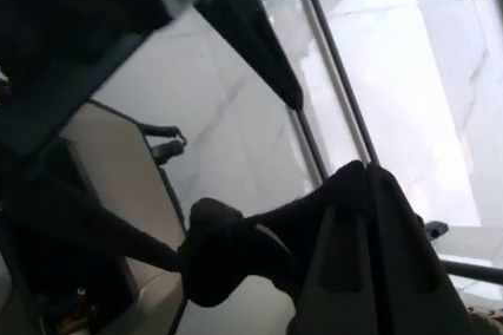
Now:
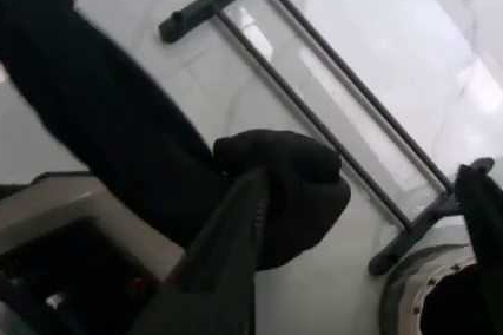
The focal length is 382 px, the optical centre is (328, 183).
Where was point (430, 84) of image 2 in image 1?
[417, 140]
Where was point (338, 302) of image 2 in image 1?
[265, 308]
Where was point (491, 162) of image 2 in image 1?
[446, 228]
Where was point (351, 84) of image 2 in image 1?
[349, 112]
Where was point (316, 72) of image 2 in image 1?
[322, 89]
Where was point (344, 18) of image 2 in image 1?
[364, 52]
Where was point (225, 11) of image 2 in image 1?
[261, 0]
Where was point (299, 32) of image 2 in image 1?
[321, 48]
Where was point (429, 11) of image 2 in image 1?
[438, 77]
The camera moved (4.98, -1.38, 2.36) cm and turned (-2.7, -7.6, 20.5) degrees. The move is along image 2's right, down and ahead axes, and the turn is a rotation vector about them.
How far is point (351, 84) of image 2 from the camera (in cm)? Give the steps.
Match in image 1: (349, 112)
Lens distortion: small
Corrected for the turn = (349, 112) rotated by (2.7, 7.6, -20.5) degrees = (370, 81)
Disparity in x = 370 − 351 = 19 px
Pixels from centre = 370 − 328 = 42 px
Depth = (focal length × move right − pixels from centre × move ahead) / disparity = (382 × 4.98 − 42 × 2.36) / 19 = (1902.36 − 99.12) / 19 = 1803.24 / 19 = 94.9 cm
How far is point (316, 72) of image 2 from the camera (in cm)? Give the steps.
Match in image 1: (322, 89)
Lens distortion: small
Corrected for the turn = (322, 89) rotated by (2.7, 7.6, -20.5) degrees = (336, 69)
Disparity in x = 336 − 316 = 20 px
Pixels from centre = 336 − 328 = 8 px
Depth = (focal length × move right − pixels from centre × move ahead) / disparity = (382 × 4.98 − 8 × 2.36) / 20 = (1902.36 − 18.88) / 20 = 1883.48 / 20 = 94.2 cm
